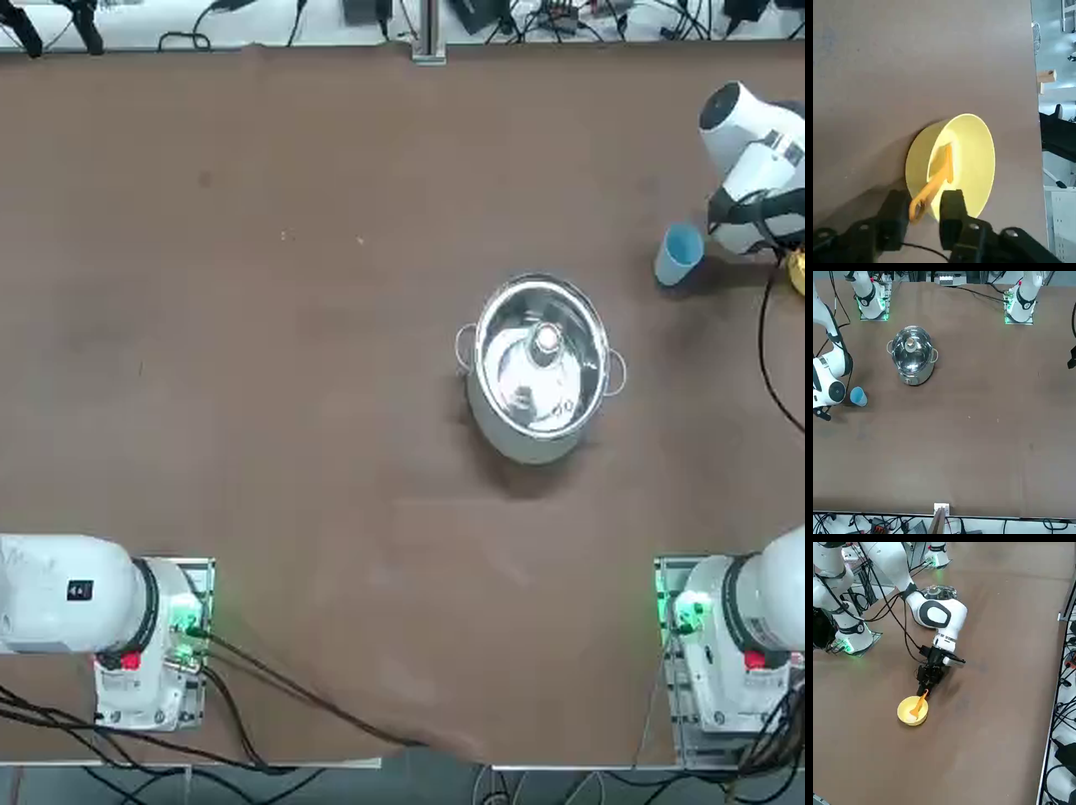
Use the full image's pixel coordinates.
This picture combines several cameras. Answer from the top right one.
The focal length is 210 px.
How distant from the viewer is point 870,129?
184 mm

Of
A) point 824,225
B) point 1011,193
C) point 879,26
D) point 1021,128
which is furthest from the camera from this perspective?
point 1021,128

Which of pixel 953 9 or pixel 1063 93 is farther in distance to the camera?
pixel 1063 93

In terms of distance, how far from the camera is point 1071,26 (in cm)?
351.3

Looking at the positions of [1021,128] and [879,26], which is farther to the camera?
[1021,128]

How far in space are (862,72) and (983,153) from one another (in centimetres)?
16.6

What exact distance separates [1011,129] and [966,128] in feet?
0.604

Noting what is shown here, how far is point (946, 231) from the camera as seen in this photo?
4.51 inches

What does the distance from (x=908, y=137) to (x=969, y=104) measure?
117 mm

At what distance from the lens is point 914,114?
222mm

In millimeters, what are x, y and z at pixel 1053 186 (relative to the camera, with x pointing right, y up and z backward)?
(1195, -600, -2329)

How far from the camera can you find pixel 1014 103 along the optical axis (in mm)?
417

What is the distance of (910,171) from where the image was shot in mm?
203

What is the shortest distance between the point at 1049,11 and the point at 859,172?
132.86 inches

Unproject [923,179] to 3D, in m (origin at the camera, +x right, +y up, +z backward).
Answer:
(-0.018, -0.042, -0.183)

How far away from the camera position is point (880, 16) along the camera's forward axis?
0.189 meters

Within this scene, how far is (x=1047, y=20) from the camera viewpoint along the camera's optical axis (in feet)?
8.875

